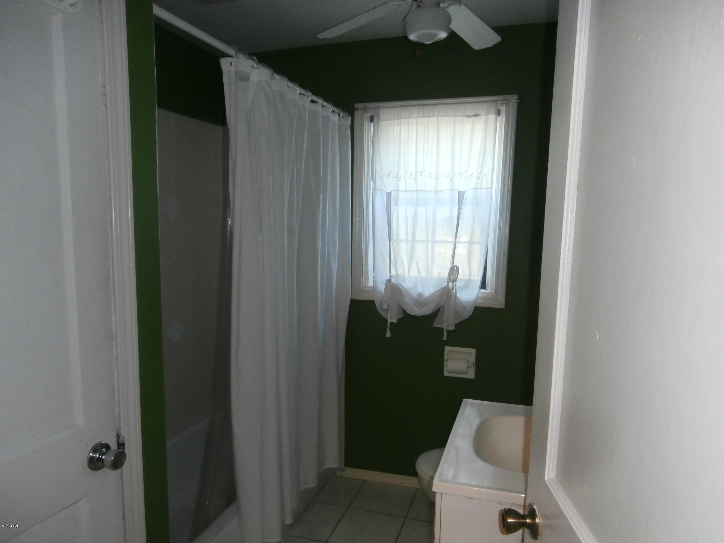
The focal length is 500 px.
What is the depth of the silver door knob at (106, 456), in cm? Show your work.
Endpoints: (87, 456), (126, 456)
Actual span ~ 9.2 cm
Span in the image = 126 - 87 = 39 px
Depth = focal length * actual span / span in the image = 500 * 9.2 / 39 = 117.9 cm
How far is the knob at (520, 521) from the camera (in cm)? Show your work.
Endpoints: (499, 521), (539, 521)
Actual span ~ 7.8 cm
Span in the image = 539 - 499 = 40 px
Depth = focal length * actual span / span in the image = 500 * 7.8 / 40 = 97.5 cm
